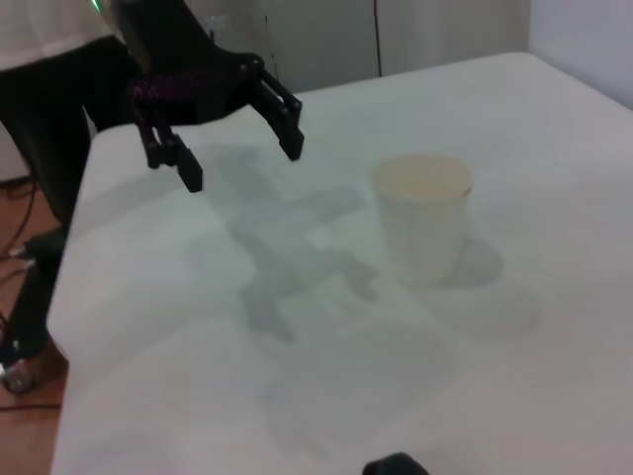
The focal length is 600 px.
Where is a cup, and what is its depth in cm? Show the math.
Location: (433, 244)
Opposite edges: (416, 154), (442, 281)
Span in pixels = sqrt((442 - 416)^2 + (281 - 154)^2) = 130 px
Physical span: about 9.8 cm
Depth = focal length * physical span / span in pixels = 600 * 9.8 / 130 = 45.2 cm
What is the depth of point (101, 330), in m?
0.444
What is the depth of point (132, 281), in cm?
49.1
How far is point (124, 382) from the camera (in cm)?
39.8
